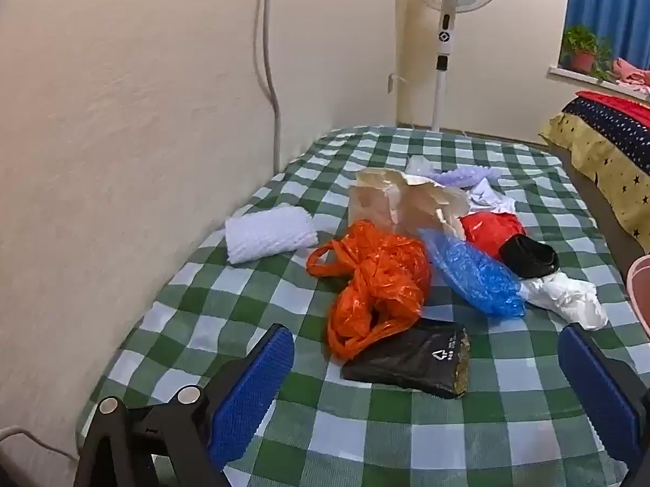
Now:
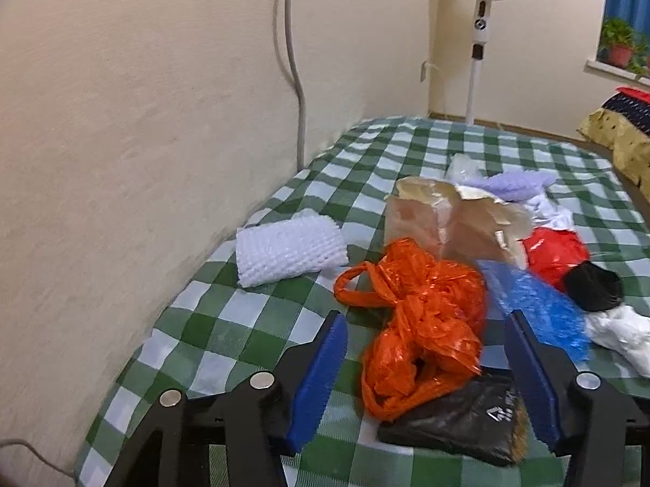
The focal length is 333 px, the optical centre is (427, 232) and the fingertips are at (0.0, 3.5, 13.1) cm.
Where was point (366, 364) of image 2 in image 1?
[331, 315]
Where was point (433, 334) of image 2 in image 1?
[382, 284]
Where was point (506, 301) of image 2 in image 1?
[441, 259]
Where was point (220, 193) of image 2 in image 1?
[209, 191]
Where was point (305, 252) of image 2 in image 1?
[282, 234]
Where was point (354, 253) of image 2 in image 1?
[323, 237]
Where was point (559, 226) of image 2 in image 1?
[500, 211]
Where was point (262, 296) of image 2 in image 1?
[248, 270]
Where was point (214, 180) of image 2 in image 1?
[204, 179]
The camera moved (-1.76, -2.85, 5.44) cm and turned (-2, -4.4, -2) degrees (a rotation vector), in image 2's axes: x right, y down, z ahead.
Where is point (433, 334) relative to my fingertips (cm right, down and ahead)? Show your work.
In image 1: (382, 284)
Lens distortion: small
Corrected for the turn = (382, 284) rotated by (2, 4.4, 2) degrees = (406, 271)
Parallax in y = 271 - 334 = -63 px
Pixels from centre = 271 - 232 = 39 px
Depth = (focal length × move down - pixels from centre × move ahead) / parallax = (333 × (-2.85) - 39 × 5.44) / (-63) = (-949.05 - 212.16) / (-63) = -1161.21 / (-63) = 18.4 cm
Right of the camera ≈ 0.4 cm
Down from the camera ≈ 5.8 cm
Offset = (right, down, depth) - fingertips = (0.4, 5.8, 18.4) - (0.0, 3.5, 13.1) = (0.4, 2.3, 5.3) cm
Is that point where the fingertips would close? no
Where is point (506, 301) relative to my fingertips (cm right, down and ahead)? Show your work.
In image 1: (441, 259)
Lens distortion: small
Corrected for the turn = (441, 259) rotated by (2, 4.4, 2) degrees = (466, 248)
Parallax in y = 248 - 301 = -53 px
Pixels from centre = 248 - 232 = 16 px
Depth = (focal length × move down - pixels from centre × move ahead) / parallax = (333 × (-2.85) - 16 × 5.44) / (-53) = (-949.05 - 87.04) / (-53) = -1036.09 / (-53) = 19.5 cm
Right of the camera ≈ 4.8 cm
Down from the camera ≈ 4.2 cm
Offset = (right, down, depth) - fingertips = (4.8, 4.2, 19.5) - (0.0, 3.5, 13.1) = (4.8, 0.7, 6.4) cm
Is that point where the fingertips would close? no
